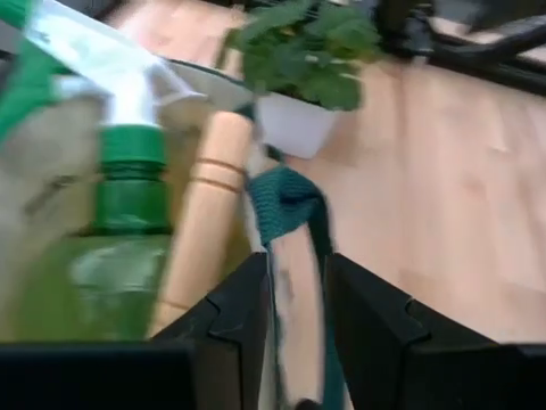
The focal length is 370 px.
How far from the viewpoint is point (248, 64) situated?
28.7cm

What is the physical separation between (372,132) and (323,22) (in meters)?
0.164

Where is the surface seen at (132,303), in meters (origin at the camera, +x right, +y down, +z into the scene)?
(-0.050, 0.035, 0.129)

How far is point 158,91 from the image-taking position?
0.172 m

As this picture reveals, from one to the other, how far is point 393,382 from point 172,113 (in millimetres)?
150

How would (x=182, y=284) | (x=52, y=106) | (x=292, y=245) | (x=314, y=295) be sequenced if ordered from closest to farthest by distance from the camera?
1. (x=182, y=284)
2. (x=52, y=106)
3. (x=314, y=295)
4. (x=292, y=245)

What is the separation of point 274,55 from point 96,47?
145mm

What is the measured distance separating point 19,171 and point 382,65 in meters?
0.484

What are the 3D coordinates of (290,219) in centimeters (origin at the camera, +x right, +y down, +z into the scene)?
(0.6, 0.5, 13.4)

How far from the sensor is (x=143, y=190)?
15.2cm

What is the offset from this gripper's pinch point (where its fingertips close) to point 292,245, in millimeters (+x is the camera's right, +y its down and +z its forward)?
(8, 13, 191)

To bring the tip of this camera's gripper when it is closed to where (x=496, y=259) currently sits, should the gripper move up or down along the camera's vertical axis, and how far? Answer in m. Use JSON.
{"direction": "down", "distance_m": 0.028}

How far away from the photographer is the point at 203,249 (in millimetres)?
122

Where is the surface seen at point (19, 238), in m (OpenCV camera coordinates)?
(-0.099, 0.013, 0.141)

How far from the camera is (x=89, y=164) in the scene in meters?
0.160

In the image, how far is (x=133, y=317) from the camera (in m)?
0.128

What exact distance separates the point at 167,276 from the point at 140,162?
0.056m

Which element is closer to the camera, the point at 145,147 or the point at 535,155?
the point at 145,147

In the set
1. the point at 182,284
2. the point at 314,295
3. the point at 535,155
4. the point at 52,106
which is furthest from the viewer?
the point at 535,155

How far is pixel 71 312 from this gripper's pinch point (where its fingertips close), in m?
0.086

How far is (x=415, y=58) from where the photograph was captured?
0.533m

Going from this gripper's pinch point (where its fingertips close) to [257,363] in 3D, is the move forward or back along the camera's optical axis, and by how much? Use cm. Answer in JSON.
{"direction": "back", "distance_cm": 2.6}

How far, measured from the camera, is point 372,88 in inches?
18.68

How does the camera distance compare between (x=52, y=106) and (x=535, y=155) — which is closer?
(x=52, y=106)

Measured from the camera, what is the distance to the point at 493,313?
0.970ft

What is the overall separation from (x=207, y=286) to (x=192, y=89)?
101 mm

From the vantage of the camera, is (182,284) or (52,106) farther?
(52,106)
